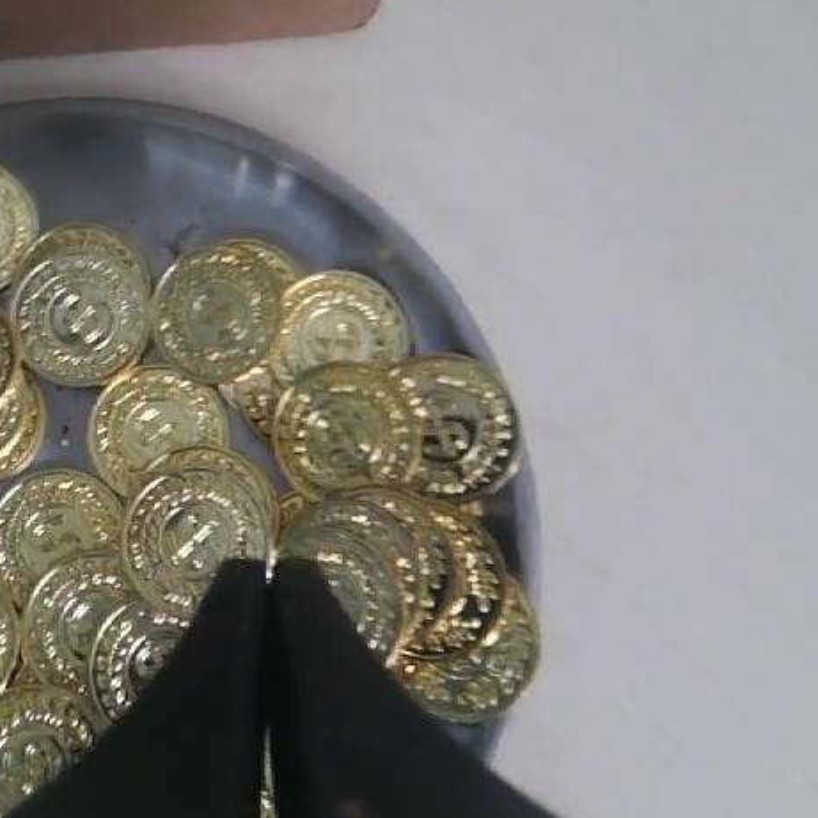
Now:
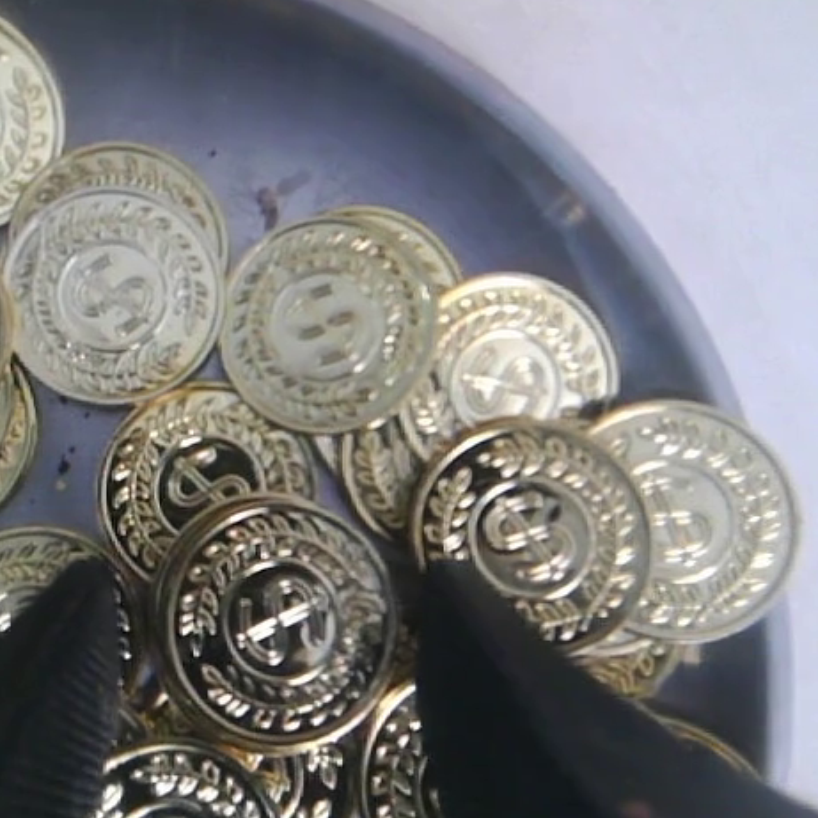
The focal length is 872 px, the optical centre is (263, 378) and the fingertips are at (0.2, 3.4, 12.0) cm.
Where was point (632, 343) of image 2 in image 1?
[413, 306]
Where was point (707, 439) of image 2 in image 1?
[463, 369]
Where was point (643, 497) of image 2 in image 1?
[420, 409]
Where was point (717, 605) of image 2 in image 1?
[473, 479]
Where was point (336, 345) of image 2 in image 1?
[224, 326]
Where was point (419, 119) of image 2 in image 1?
[260, 180]
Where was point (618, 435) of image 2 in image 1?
[407, 368]
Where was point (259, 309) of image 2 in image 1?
[174, 311]
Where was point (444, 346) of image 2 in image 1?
[293, 320]
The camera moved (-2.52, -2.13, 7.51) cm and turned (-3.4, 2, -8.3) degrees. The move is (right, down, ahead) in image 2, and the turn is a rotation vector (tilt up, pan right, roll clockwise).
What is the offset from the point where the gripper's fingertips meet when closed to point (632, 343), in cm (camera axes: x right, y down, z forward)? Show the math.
In image 1: (413, 306)
Lens distortion: small
With the camera's turn undone = (413, 306) rotated by (3.4, -2, 8.3) degrees = (395, 275)
Shift in x = 395 − 632 = -237 px
Pixels from centre = 395 − 263 = 132 px
Depth = (focal length × move right − pixels from centre × move ahead) ÷ shift = (872 × (-2.52) − 132 × 7.51) ÷ (-237) = (-2197.44 − 991.32) ÷ (-237) = -3188.76 ÷ (-237) = 13.5 cm
Right of the camera = (x − centre x) × depth ÷ focal length = (632 − 263) × 13.5 ÷ 872 = 5.7 cm
Down from the camera = (y − centre y) × depth ÷ focal length = (343 − 378) × 13.5 ÷ 872 = -0.5 cm
From the fingertips = (right, down, depth) − fingertips = (5.7, -0.5, 13.5) − (0.2, 3.4, 12.0) = (5.5, -3.9, 1.5) cm
Is that point where the fingertips would close? no
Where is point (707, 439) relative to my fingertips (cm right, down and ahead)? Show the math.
In image 1: (463, 369)
Lens distortion: small
With the camera's turn undone = (463, 369) rotated by (3.4, -2, 8.3) degrees = (434, 344)
Shift in x = 434 − 707 = -273 px
Pixels from centre = 434 − 263 = 171 px
Depth = (focal length × move right − pixels from centre × move ahead) ÷ shift = (872 × (-2.52) − 171 × 7.51) ÷ (-273) = (-2197.44 − 1284.21) ÷ (-273) = -3481.65 ÷ (-273) = 12.8 cm
Right of the camera = (x − centre x) × depth ÷ focal length = (707 − 263) × 12.8 ÷ 872 = 6.5 cm
Down from the camera = (y − centre y) × depth ÷ focal length = (439 − 378) × 12.8 ÷ 872 = 0.9 cm
From the fingertips = (right, down, depth) − fingertips = (6.5, 0.9, 12.8) − (0.2, 3.4, 12.0) = (6.3, -2.5, 0.8) cm
Is that point where the fingertips would close? no
